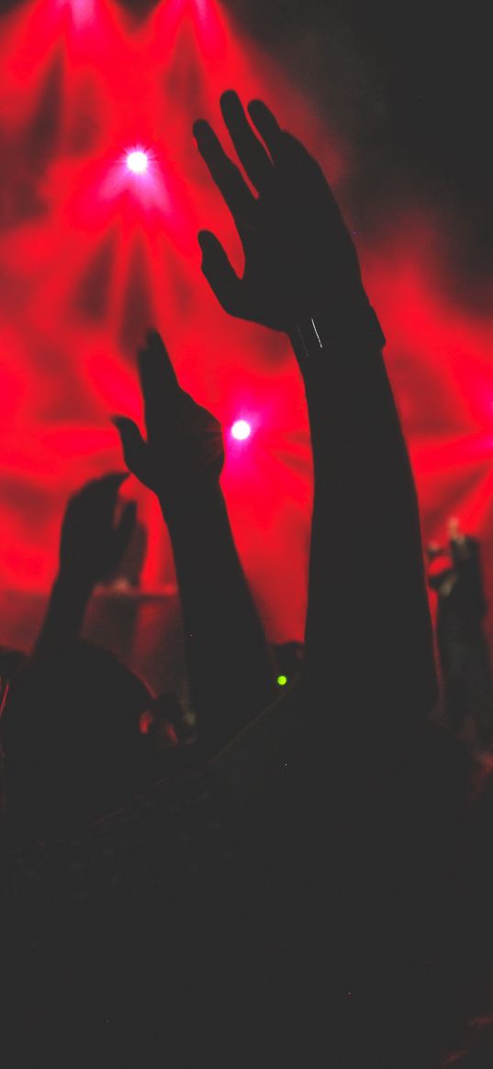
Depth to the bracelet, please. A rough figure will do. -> 603 millimetres.
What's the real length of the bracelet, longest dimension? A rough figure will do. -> Somewhere around 65 millimetres.
